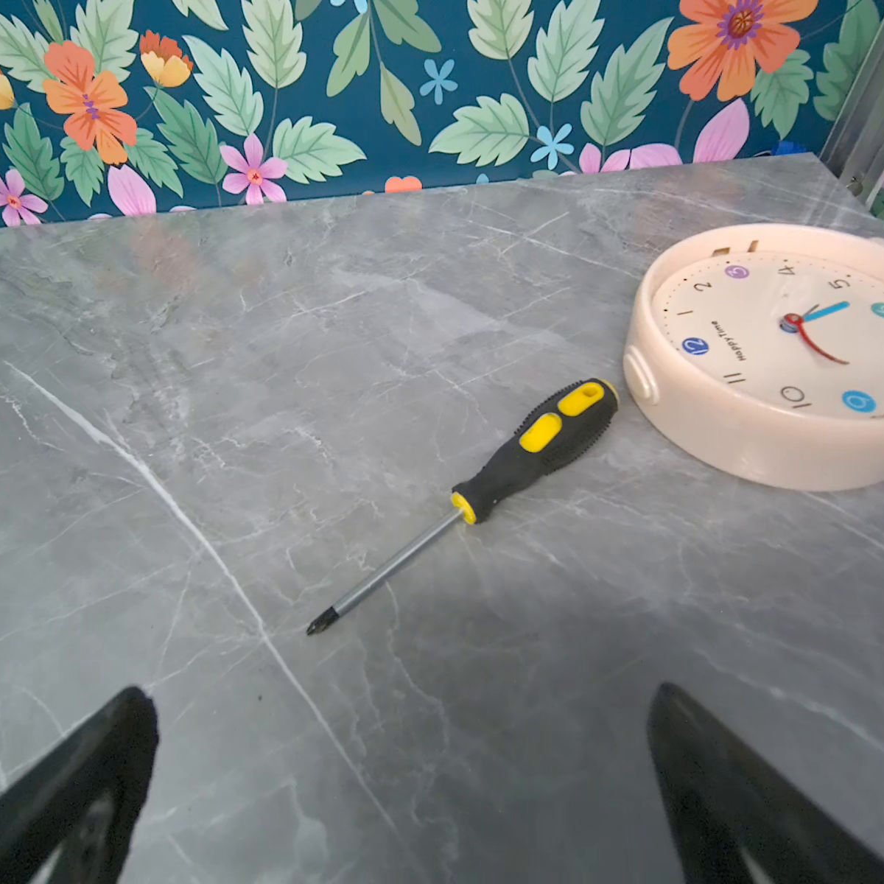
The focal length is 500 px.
<question>left/right distance from the fingertips to the cream clock
Tell me briefly.</question>
<answer>Maybe 17.1cm right.</answer>
<question>Where along the depth axis is the screwdriver, counting from the camera? Tell me briefly.</question>
<answer>Close to 20.4cm.</answer>
<question>Is the cream clock beyond where the jaws end up after a 6cm advance along their pointing direction?</question>
<answer>Yep</answer>
